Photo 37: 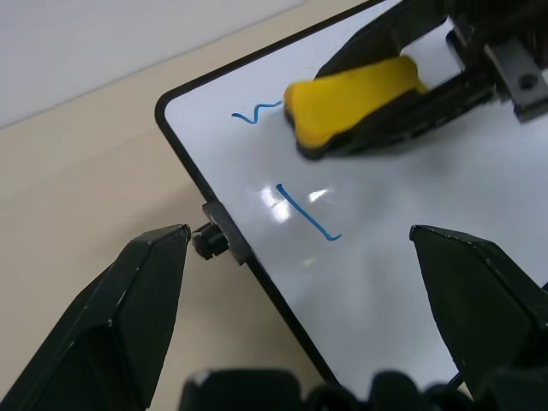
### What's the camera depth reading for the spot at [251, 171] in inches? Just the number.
6.7

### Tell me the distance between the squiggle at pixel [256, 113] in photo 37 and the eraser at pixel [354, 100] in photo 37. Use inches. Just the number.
2.1

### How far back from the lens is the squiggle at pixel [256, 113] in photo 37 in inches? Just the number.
7.1

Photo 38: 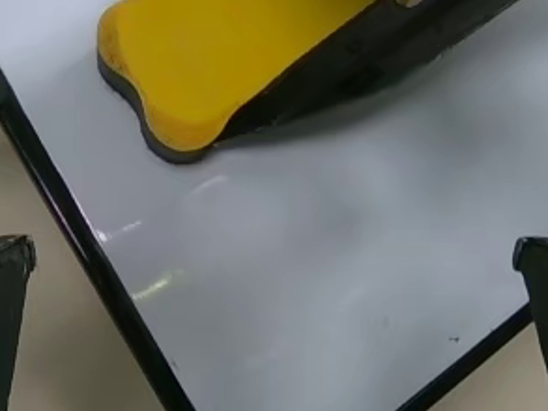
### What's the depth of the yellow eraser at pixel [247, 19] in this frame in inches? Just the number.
6.2

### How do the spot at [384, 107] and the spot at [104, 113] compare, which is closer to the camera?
spot at [104, 113]

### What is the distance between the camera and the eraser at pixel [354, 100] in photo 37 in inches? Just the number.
6.1

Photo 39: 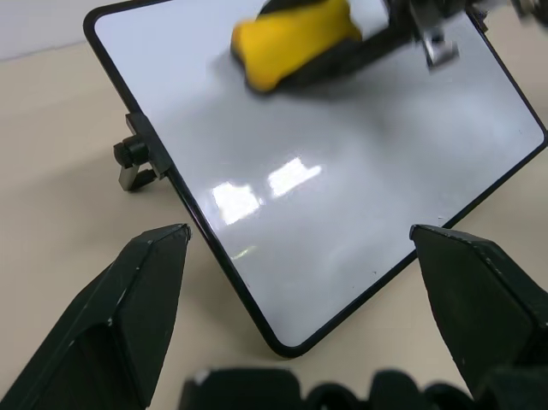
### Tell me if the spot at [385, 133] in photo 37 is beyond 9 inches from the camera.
nope

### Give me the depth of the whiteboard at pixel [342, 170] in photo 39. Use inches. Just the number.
7.6

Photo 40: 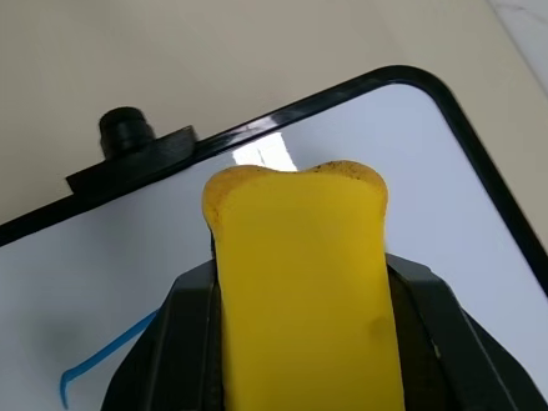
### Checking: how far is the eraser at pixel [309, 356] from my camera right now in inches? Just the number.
3.1

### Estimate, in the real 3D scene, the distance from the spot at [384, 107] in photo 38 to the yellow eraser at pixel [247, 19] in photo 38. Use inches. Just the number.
2.0

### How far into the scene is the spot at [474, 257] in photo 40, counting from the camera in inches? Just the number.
4.7

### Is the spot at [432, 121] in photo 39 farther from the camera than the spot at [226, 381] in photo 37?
yep

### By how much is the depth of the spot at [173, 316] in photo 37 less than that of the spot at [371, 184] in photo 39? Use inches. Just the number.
4.3

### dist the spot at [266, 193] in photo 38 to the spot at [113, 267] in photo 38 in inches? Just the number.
1.6

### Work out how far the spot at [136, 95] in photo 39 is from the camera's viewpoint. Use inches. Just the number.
6.5

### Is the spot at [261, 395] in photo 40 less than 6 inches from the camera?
yep

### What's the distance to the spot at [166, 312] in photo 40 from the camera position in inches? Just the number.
3.1

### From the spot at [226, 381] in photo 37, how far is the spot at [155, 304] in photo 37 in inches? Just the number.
1.2

